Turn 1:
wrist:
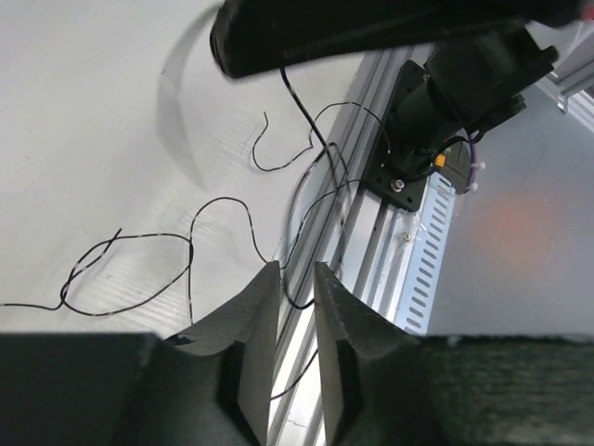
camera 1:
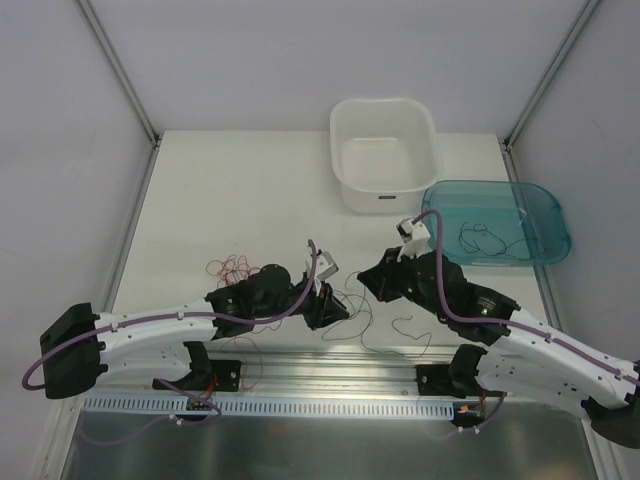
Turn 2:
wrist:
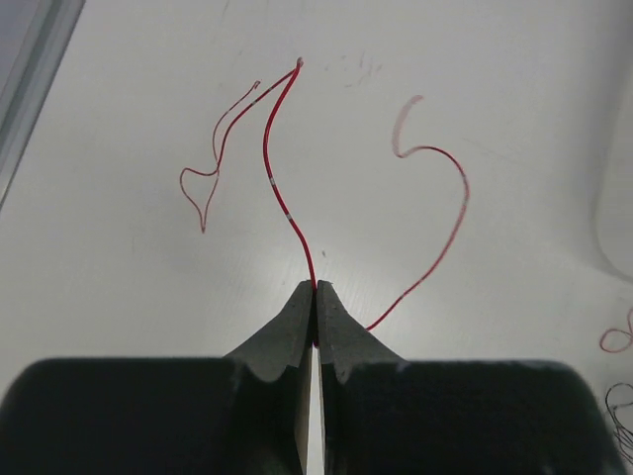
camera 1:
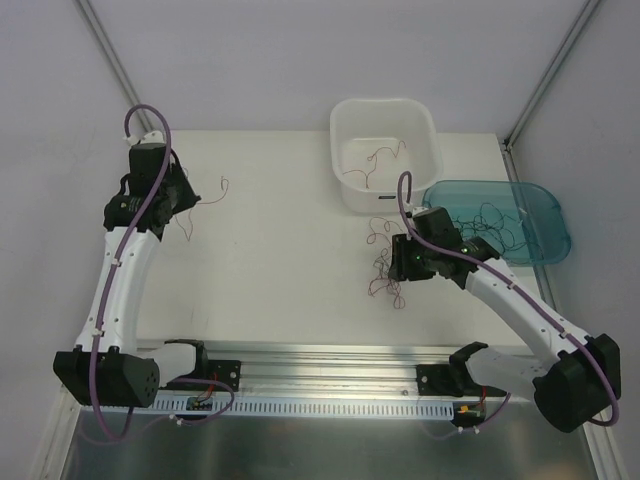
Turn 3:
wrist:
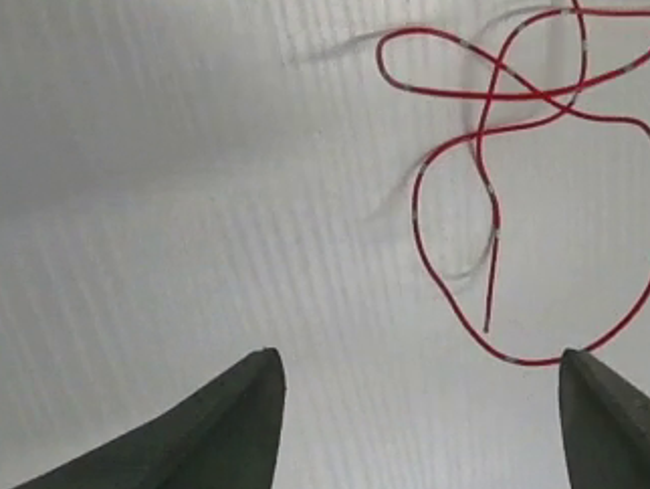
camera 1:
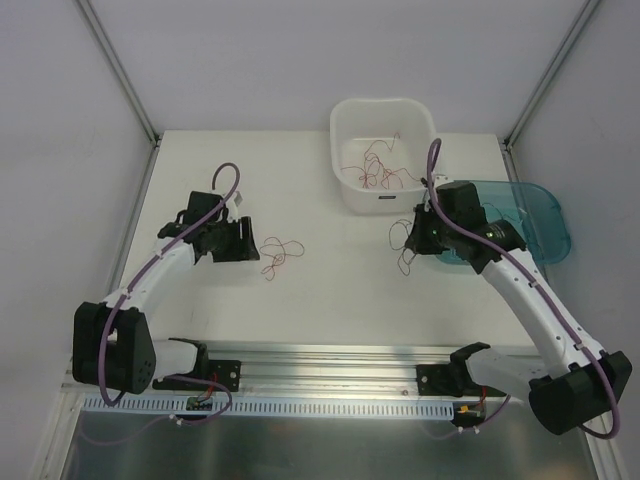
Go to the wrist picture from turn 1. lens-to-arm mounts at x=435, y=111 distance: 13.5 inches
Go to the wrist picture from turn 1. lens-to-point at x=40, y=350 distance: 1.3 inches
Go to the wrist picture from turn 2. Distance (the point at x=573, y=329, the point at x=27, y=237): 24.1 inches
